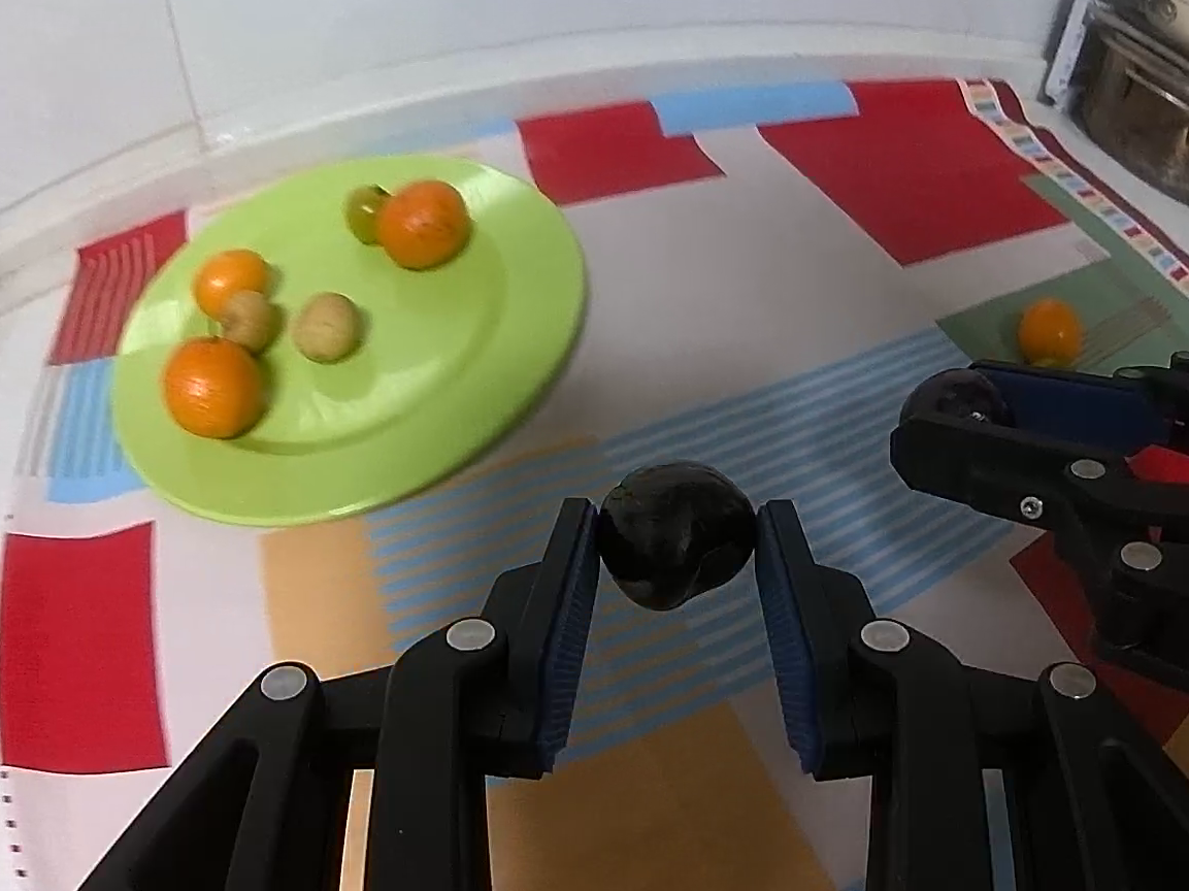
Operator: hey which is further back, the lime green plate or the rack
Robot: the rack
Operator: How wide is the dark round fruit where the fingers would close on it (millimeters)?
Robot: 29 mm
